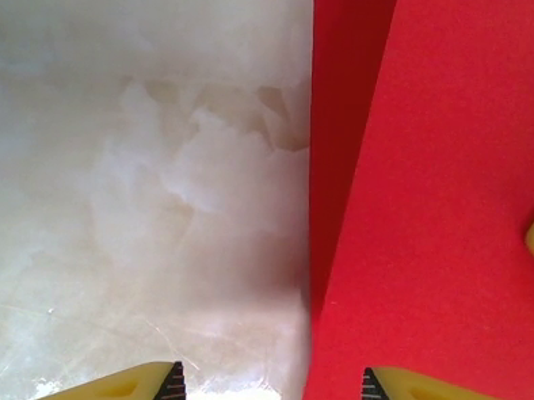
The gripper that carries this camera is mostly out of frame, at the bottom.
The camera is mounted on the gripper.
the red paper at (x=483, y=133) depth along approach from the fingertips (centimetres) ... 7.9
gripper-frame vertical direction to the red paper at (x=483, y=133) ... up
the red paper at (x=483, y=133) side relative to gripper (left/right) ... right
